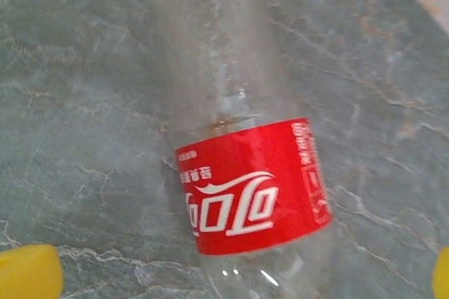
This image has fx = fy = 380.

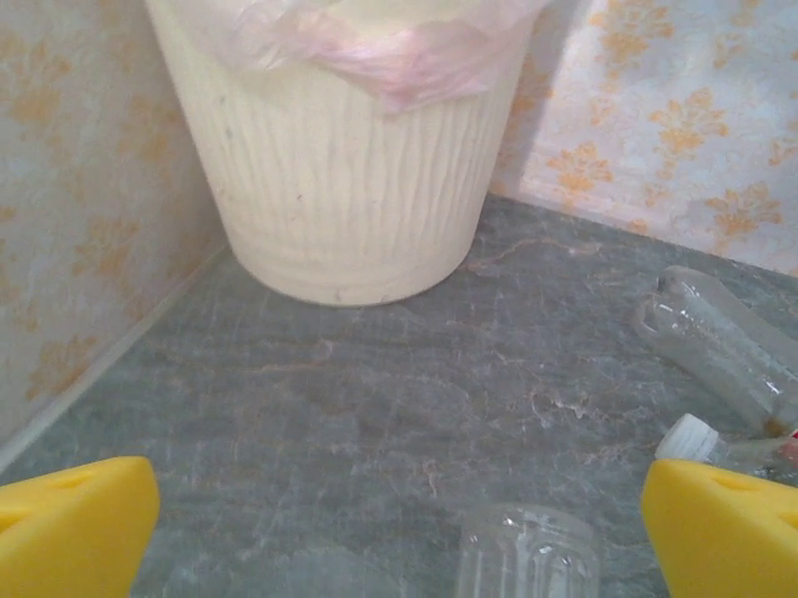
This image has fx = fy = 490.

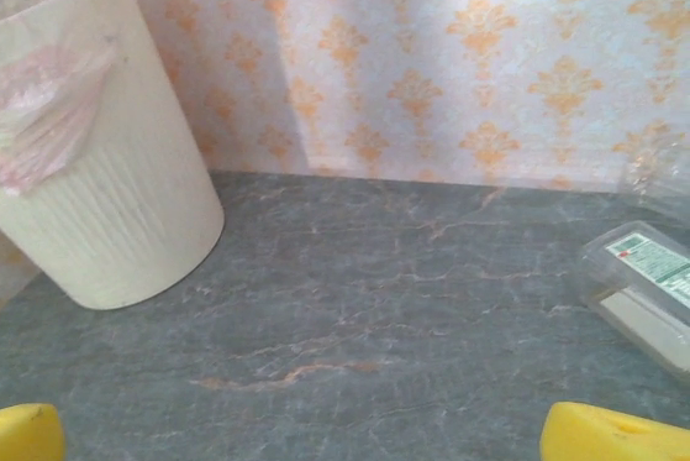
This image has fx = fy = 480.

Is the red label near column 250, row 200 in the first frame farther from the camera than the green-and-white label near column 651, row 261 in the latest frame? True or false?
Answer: False
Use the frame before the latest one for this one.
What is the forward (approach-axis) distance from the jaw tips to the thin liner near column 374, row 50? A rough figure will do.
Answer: 180 mm
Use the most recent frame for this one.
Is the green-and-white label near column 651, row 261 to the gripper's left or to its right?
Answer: Right
